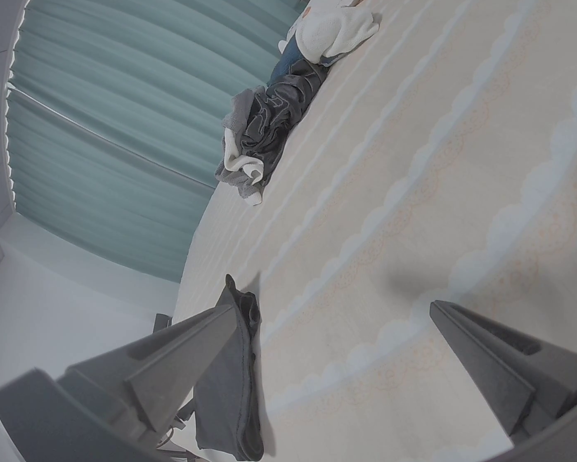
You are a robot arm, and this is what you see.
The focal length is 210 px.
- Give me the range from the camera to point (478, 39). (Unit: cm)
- roughly 8.6 centimeters
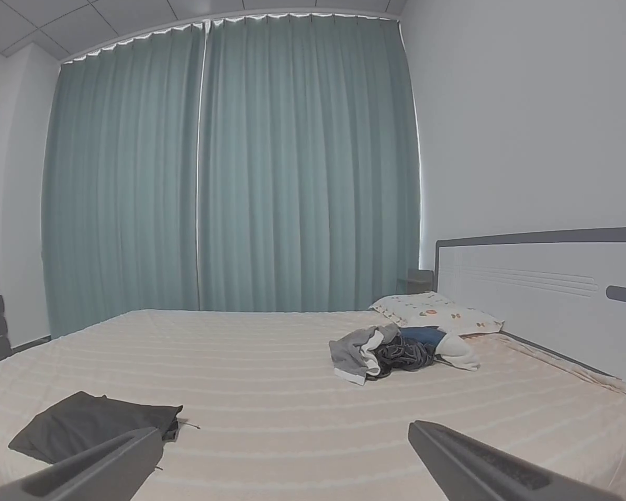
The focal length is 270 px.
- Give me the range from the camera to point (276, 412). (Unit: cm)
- roughly 52.1 centimeters
